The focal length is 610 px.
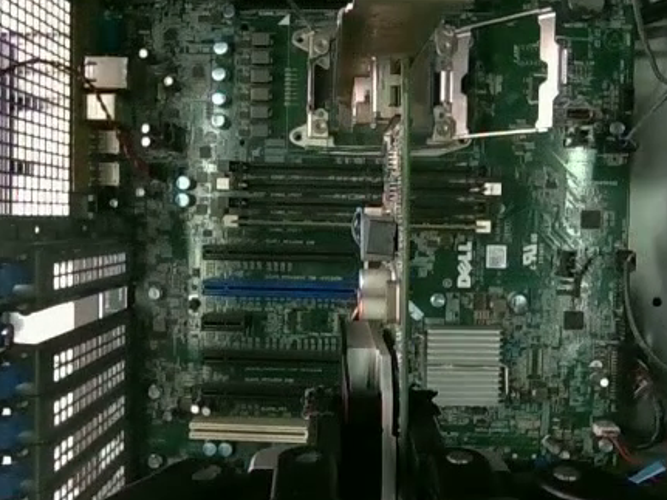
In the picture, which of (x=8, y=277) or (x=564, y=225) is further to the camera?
(x=564, y=225)

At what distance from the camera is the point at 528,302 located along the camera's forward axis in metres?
0.347

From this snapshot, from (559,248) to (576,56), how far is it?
11.0cm

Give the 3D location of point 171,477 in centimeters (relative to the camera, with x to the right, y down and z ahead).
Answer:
(-2.7, 3.8, 10.2)

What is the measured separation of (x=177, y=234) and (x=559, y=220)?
221 millimetres

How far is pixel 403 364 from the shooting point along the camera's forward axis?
13.7 cm

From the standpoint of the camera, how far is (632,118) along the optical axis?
0.343 meters

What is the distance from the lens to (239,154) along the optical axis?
1.158 feet

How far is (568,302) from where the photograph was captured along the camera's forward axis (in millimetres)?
349

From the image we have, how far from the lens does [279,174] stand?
13.81 inches

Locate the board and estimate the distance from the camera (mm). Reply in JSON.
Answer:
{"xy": [526, 243], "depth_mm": 348}

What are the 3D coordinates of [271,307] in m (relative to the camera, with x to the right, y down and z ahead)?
(-0.036, 0.033, 0.357)

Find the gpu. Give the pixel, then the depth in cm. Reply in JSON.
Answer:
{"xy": [372, 383], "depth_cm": 14.0}

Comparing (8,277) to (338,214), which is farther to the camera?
(338,214)

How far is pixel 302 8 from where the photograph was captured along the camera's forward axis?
1.135 ft

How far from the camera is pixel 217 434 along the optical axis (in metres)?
0.351

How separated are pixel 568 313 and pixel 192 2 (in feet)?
0.922

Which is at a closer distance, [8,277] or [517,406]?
[8,277]

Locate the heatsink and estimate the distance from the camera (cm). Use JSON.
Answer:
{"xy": [465, 367], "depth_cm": 34.9}

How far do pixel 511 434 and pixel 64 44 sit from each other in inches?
12.76
